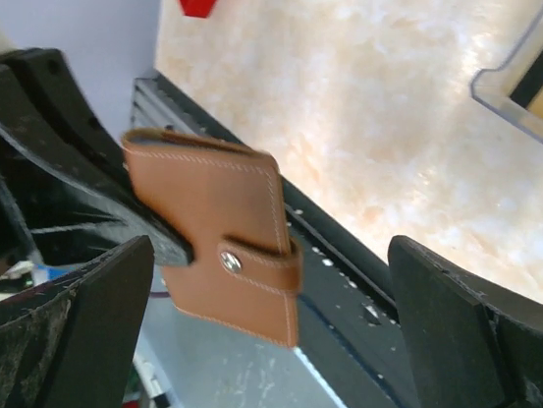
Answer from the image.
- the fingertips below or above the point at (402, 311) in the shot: above
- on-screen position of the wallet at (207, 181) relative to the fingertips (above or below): above
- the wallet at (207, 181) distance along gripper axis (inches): 1.2
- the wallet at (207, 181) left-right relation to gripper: left
